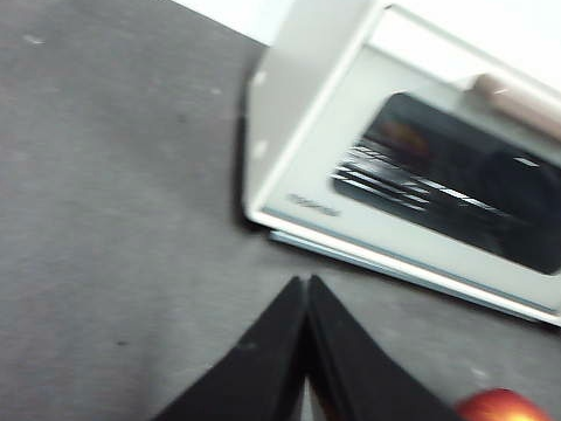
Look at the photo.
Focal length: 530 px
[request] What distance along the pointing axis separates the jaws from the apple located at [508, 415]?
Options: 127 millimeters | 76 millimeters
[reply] 127 millimeters
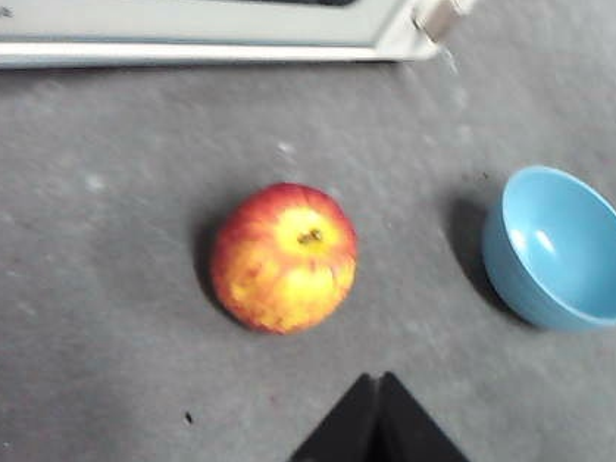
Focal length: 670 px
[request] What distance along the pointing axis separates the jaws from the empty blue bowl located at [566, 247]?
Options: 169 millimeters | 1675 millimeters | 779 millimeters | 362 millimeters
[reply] 362 millimeters
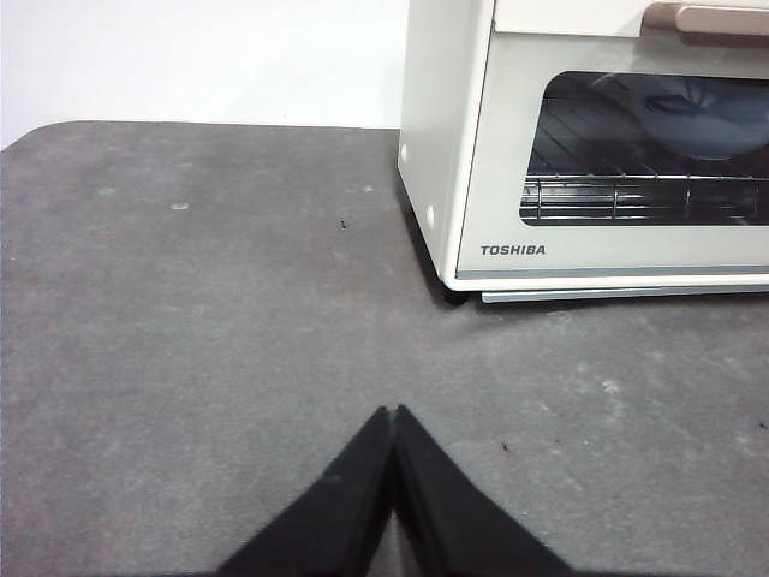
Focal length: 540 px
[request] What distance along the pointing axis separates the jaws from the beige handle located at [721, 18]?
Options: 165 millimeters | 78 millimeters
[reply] 165 millimeters
